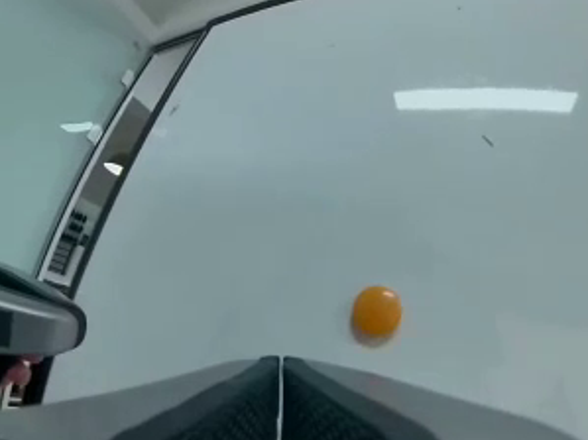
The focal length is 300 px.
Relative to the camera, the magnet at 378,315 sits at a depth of 17.4 centimeters.
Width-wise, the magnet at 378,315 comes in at 3.1 centimeters.
